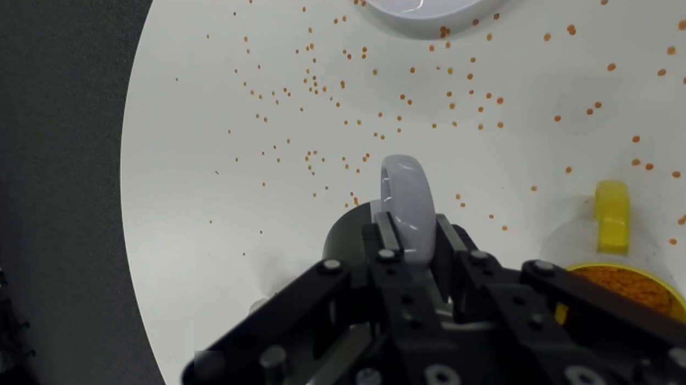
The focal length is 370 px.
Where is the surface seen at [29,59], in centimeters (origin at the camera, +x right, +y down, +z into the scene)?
(-187.1, -79.5, 221.0)

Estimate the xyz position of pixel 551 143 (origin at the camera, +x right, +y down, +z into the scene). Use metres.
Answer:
(0.168, -0.040, 0.305)

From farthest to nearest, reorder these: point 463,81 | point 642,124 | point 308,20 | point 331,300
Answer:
point 308,20
point 463,81
point 642,124
point 331,300

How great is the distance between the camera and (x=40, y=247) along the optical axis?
2.808 m

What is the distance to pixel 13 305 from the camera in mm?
3459

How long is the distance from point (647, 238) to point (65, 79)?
260.3cm

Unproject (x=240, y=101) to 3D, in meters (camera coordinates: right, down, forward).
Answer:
(-0.127, -0.113, 0.463)

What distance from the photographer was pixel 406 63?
0.348m

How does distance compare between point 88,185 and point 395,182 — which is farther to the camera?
point 88,185

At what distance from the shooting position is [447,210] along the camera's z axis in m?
0.362

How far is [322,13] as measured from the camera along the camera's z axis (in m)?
0.379

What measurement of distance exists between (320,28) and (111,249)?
2.394 meters

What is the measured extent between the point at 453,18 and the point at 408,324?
0.997ft

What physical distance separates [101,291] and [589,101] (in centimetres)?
291.9

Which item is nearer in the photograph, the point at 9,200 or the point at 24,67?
the point at 24,67

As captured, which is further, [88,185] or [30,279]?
[30,279]

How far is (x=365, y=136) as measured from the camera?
0.388 meters

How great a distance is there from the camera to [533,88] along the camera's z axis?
302mm

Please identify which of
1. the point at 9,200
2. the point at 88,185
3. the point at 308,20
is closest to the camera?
the point at 308,20

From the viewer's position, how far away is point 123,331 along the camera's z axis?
2.447m

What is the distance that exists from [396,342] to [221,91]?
1.500ft

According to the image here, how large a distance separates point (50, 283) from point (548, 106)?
3654 mm

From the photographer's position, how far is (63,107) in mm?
2145
